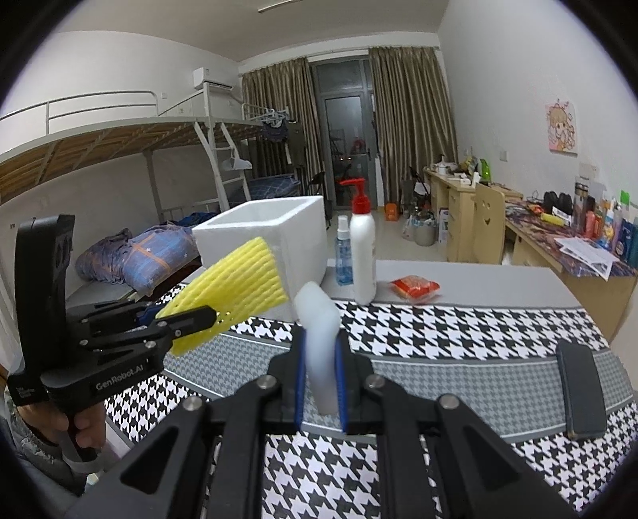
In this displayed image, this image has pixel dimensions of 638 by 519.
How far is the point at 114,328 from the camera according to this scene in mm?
142

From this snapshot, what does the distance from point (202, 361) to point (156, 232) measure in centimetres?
135.7

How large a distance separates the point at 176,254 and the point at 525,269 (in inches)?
63.44

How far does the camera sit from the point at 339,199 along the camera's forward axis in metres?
4.003

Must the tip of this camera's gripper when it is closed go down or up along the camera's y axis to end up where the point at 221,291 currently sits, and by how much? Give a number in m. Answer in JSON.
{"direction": "up", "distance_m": 0.021}

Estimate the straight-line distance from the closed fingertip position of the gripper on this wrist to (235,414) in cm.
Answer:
7.6

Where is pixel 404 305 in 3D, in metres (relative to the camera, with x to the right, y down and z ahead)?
(0.137, 0.055, 0.379)

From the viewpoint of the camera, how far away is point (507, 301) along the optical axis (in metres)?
0.337

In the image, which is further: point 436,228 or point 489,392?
point 436,228

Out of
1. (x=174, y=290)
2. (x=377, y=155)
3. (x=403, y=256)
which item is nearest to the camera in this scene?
(x=174, y=290)

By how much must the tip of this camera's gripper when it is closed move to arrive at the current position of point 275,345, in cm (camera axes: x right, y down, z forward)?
(-6.4, 6.8, 20.2)

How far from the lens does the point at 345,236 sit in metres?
0.429

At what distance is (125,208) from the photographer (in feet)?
5.897

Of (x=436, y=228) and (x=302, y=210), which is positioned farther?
(x=436, y=228)

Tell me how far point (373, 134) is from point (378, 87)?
31.40 inches

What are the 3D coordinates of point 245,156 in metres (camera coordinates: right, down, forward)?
(-1.265, -1.951, 3.679)

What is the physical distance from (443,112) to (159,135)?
3.594 meters

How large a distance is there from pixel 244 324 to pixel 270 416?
0.340m

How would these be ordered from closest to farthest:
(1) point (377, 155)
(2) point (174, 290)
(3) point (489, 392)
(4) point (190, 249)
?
(3) point (489, 392), (2) point (174, 290), (4) point (190, 249), (1) point (377, 155)

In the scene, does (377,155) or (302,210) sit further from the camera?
(377,155)

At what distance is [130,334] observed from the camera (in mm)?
117

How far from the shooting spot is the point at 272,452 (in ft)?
0.613

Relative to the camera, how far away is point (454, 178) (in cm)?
184.1

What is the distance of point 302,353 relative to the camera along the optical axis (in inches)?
3.68

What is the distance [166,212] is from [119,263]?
1.315 m

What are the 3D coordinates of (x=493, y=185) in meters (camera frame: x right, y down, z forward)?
(1.488, -0.741, 1.606)

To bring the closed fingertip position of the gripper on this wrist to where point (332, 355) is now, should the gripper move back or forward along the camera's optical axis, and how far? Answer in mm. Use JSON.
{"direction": "back", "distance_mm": 29}
